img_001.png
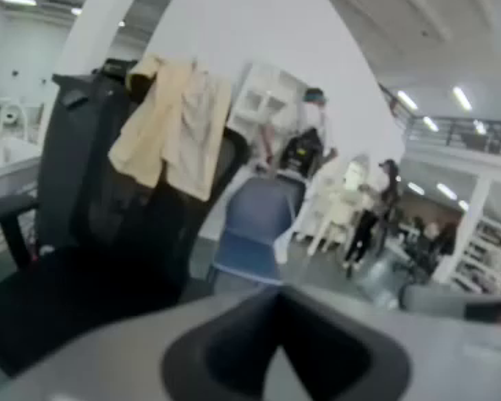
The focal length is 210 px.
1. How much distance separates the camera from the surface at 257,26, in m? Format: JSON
{"result_m": 1.93}
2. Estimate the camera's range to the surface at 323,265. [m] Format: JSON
{"result_m": 2.44}
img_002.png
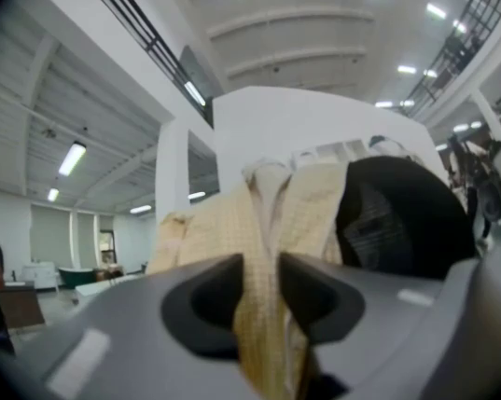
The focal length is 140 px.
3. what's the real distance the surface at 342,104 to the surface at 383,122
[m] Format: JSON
{"result_m": 0.80}
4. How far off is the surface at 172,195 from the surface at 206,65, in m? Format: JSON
{"result_m": 3.76}
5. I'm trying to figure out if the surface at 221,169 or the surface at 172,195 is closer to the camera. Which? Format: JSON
{"result": "surface at 172,195"}
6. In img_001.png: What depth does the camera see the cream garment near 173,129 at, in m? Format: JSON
{"result_m": 0.58}
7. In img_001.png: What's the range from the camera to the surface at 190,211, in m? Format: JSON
{"result_m": 0.62}
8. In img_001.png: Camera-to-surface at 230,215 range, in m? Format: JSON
{"result_m": 1.26}
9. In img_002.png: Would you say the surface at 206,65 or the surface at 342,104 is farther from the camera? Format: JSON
{"result": "surface at 206,65"}
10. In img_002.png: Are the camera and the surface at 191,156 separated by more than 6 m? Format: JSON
{"result": false}
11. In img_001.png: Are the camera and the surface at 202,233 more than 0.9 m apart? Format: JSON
{"result": true}
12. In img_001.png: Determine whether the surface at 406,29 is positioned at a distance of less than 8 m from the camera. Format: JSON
{"result": true}
